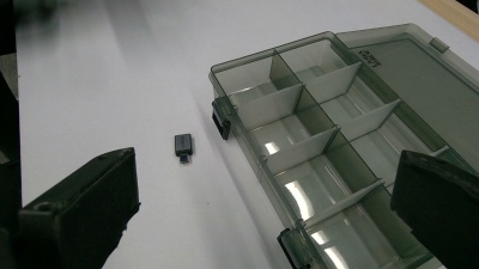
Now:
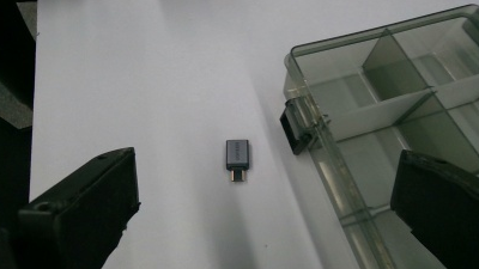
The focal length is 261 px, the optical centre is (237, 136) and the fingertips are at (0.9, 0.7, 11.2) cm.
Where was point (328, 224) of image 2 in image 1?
[251, 184]
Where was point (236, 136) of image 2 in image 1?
[181, 132]
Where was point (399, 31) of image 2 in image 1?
[283, 51]
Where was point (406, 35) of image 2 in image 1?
[289, 54]
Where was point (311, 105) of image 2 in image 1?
[226, 101]
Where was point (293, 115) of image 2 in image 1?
[217, 110]
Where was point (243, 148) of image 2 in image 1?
[187, 139]
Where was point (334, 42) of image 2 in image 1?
[241, 61]
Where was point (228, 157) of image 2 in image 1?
[176, 146]
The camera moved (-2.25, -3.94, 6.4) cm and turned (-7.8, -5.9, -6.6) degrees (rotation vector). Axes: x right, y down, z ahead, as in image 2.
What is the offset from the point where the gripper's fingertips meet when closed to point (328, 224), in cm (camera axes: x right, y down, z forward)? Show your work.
Same point in image 1: (251, 184)
Lens distortion: small
Corrected for the turn = (251, 184) rotated by (7.8, 5.9, 6.6) degrees = (274, 151)
Disparity in y = 151 - 224 = -73 px
Pixels from centre = 151 - 136 = 15 px
Depth = (focal length · move down - pixels from centre · move ahead) / disparity = (261 · (-3.94) - 15 · 6.4) / (-73) = (-1028.34 - 96) / (-73) = -1124.34 / (-73) = 15.4 cm
Right of the camera = (x - centre x) · depth / focal length = (328 - 237) · 15.4 / 261 = 5.4 cm
Down from the camera = (y - centre y) · depth / focal length = (224 - 136) · 15.4 / 261 = 5.2 cm
From the fingertips = (right, down, depth) - fingertips = (5.4, 5.2, 15.4) - (0.9, 0.7, 11.2) = (4.5, 4.5, 4.2) cm
Between the fingers? no
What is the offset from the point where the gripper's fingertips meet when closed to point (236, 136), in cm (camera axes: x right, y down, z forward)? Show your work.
Same point in image 1: (181, 132)
Lens distortion: small
Corrected for the turn = (181, 132) rotated by (7.8, 5.9, 6.6) degrees = (211, 92)
Disparity in y = 92 - 136 = -44 px
Pixels from centre = 92 - 136 = -44 px
Depth = (focal length · move down - pixels from centre · move ahead) / disparity = (261 · (-3.94) - (-44) · 6.4) / (-44) = (-1028.34 - (-281.6)) / (-44) = -746.74 / (-44) = 17.0 cm
Right of the camera = (x - centre x) · depth / focal length = (236 - 237) · 17.0 / 261 = -0.1 cm
Down from the camera = (y - centre y) · depth / focal length = (136 - 136) · 17.0 / 261 = 0.0 cm
From the fingertips = (right, down, depth) - fingertips = (-0.1, 0.0, 17.0) - (0.9, 0.7, 11.2) = (-1.0, -0.7, 5.8) cm
Between the fingers? no
